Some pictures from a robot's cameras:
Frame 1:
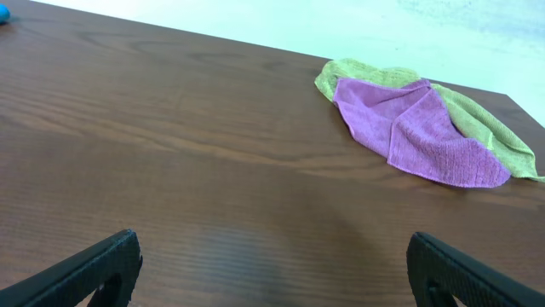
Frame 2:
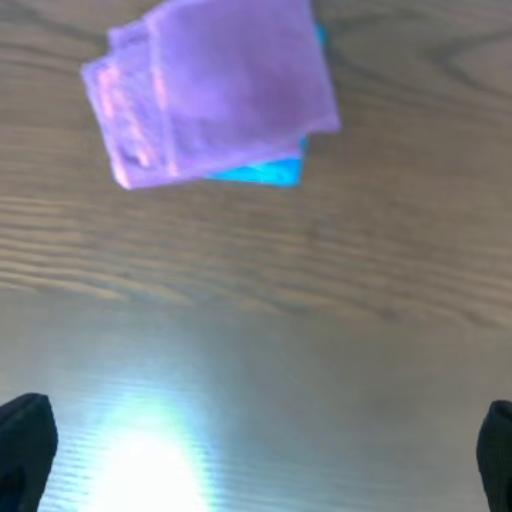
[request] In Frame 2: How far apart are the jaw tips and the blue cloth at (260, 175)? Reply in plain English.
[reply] Around 322 mm, I'd say.
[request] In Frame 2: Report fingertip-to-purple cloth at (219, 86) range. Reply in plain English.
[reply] The fingertips are 281 mm from the purple cloth at (219, 86).
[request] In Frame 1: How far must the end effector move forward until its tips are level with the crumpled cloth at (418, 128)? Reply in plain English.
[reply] Around 286 mm forward.
